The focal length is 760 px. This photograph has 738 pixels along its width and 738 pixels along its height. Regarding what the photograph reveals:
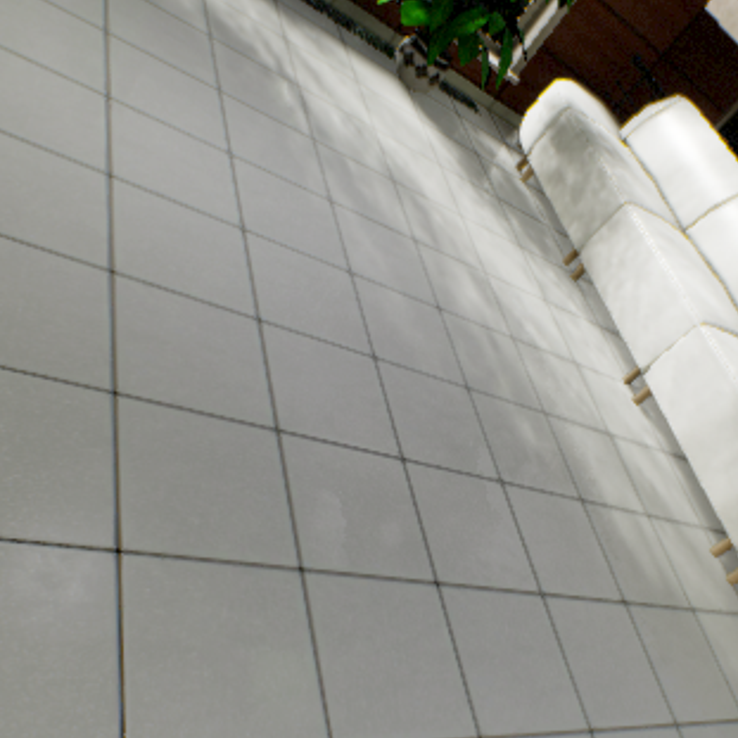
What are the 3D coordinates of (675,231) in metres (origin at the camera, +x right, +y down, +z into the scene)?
(1.98, -0.87, 4.80)

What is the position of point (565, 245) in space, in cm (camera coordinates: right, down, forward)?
(142, -85, 536)

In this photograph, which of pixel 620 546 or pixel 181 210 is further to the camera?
pixel 620 546

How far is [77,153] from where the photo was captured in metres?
2.83

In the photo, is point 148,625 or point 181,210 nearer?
point 148,625

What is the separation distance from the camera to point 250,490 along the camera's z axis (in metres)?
2.22

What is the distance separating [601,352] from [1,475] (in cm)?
348

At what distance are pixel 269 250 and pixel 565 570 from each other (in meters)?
1.71

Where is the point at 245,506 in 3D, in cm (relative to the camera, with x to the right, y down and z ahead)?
(-34, 40, 217)

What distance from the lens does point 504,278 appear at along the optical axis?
4.32 m

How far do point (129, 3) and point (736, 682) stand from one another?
4066mm

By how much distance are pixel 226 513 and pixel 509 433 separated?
1.52 meters

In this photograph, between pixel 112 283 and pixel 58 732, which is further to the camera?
pixel 112 283

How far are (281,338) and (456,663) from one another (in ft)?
4.20

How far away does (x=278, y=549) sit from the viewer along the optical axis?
213 cm

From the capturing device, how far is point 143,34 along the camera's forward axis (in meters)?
3.69

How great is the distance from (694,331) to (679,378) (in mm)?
271

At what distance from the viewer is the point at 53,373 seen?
212 cm

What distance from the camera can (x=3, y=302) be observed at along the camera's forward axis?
2.20 meters

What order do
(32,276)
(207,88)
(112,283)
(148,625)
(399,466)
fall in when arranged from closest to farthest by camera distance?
(148,625)
(32,276)
(112,283)
(399,466)
(207,88)

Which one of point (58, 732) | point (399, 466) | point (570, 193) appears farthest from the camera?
point (570, 193)

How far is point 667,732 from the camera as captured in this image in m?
2.52

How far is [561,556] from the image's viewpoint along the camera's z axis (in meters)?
2.87
